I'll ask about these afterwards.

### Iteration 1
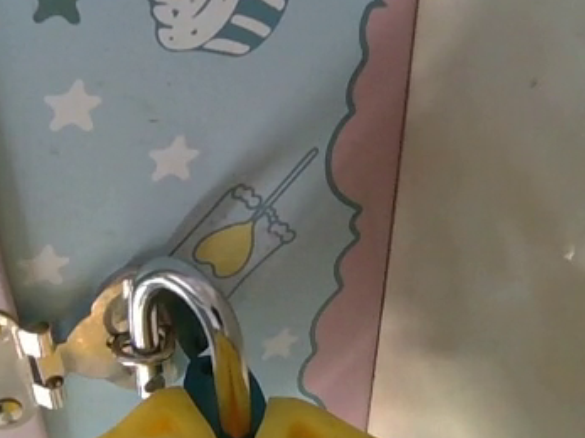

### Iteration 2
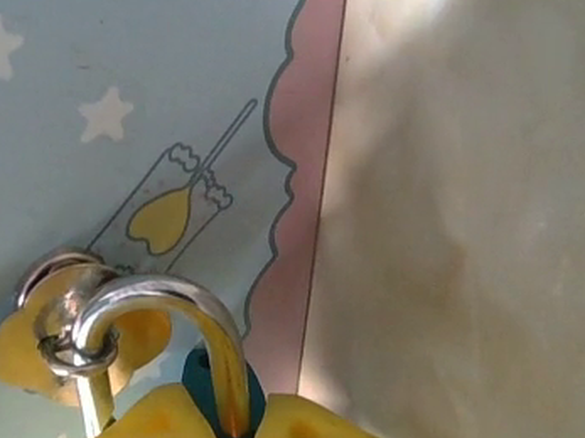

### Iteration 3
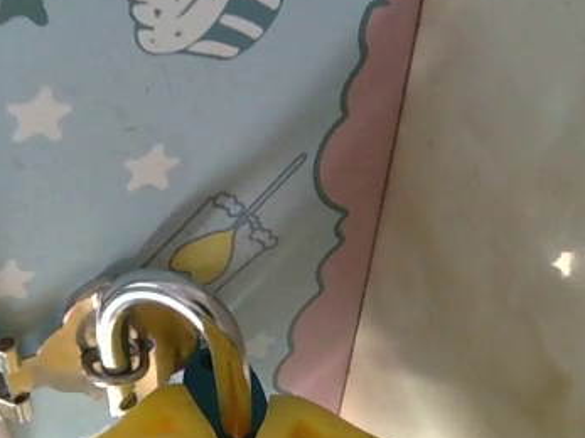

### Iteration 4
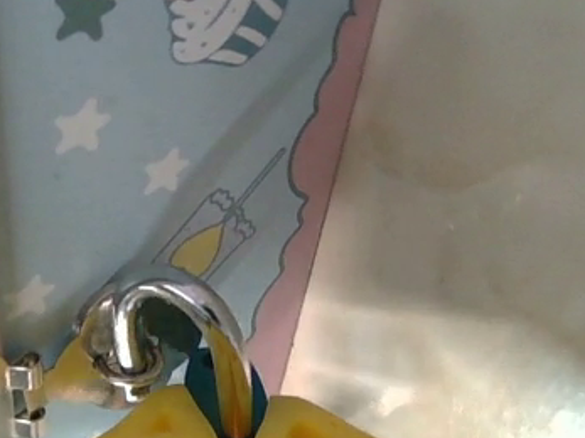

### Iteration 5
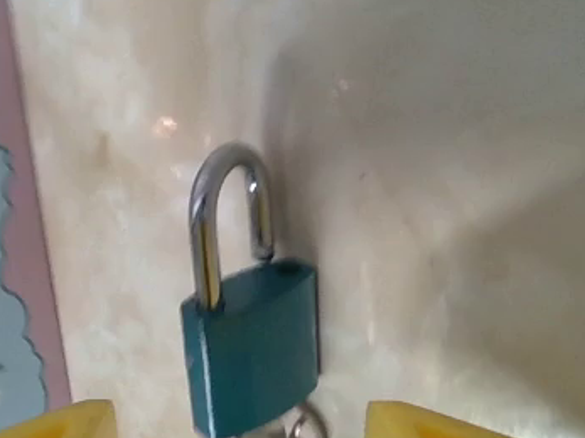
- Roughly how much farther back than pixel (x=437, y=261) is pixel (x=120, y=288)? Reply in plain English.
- 2.6 inches behind.
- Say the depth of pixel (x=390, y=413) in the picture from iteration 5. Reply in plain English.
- It's about 3.4 inches away.
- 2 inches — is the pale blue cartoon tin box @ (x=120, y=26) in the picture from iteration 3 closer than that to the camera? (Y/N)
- N
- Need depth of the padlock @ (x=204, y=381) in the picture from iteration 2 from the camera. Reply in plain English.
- The depth is 3.6 inches.
